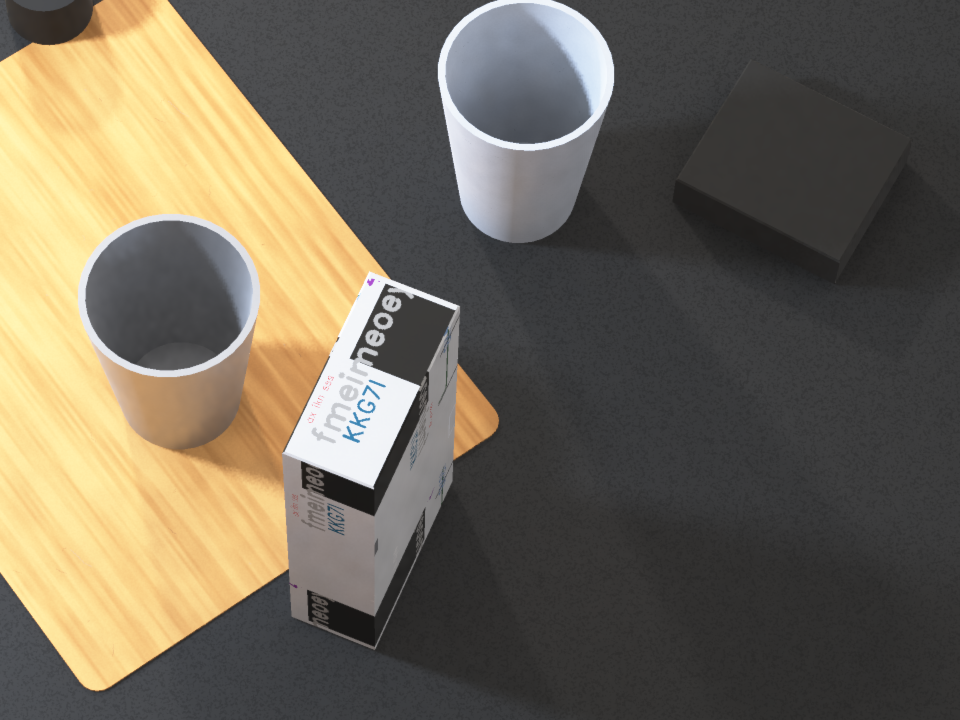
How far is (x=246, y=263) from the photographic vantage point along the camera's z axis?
4.979 feet

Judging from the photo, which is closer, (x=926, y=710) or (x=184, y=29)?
(x=926, y=710)

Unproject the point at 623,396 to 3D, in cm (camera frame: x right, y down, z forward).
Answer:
(6.2, 1.6, 160.4)

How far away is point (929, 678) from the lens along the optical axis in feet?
5.092

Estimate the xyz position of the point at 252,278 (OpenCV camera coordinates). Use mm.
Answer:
(-92, -33, 1515)

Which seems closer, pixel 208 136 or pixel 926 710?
pixel 926 710

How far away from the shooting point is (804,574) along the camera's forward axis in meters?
1.571

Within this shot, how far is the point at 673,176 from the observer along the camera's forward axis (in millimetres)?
1650

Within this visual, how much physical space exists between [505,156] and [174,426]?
0.178 m

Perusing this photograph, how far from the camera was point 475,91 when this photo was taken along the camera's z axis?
1.605 metres

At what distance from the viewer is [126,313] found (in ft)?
5.138

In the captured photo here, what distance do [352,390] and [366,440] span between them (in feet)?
0.070

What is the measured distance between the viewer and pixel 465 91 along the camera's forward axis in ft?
5.236

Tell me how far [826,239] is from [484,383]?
0.527ft

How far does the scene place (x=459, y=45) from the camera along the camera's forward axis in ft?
5.133

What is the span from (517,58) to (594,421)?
15.9 centimetres
